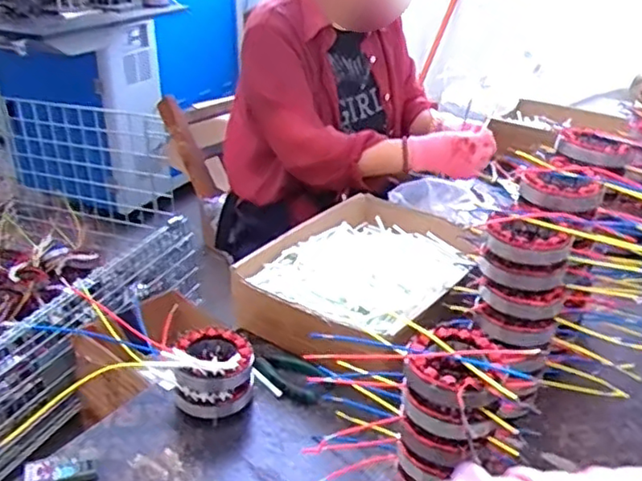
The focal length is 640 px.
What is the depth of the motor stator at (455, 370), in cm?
56.1
